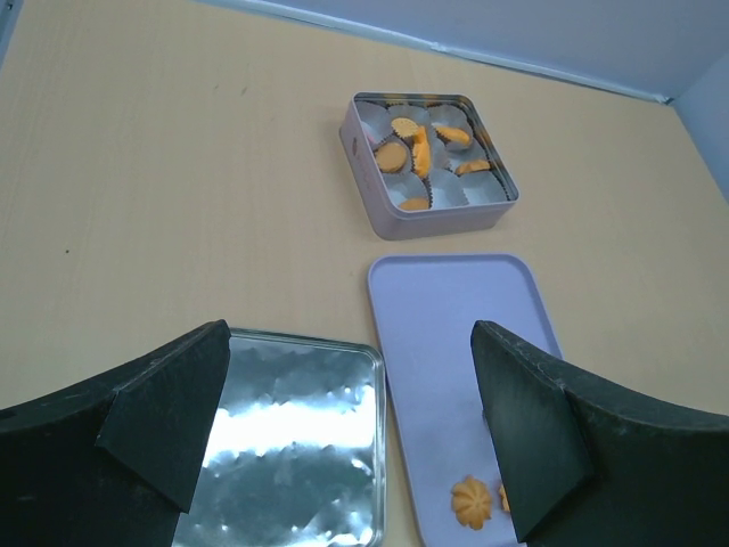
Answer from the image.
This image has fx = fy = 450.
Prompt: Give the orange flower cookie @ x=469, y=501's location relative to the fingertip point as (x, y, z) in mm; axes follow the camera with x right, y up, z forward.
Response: (99, -187, 255)

